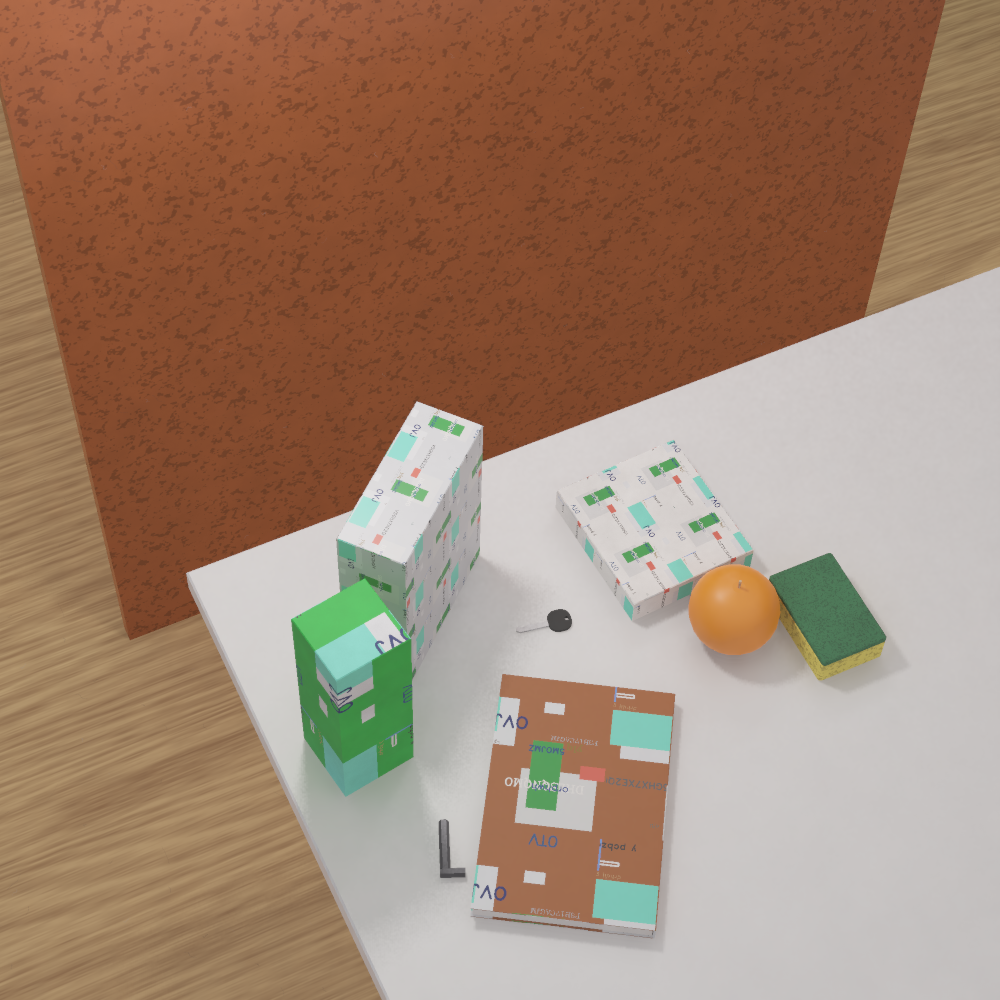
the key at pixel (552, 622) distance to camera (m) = 1.94
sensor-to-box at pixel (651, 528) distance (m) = 1.97
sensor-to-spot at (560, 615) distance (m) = 1.94
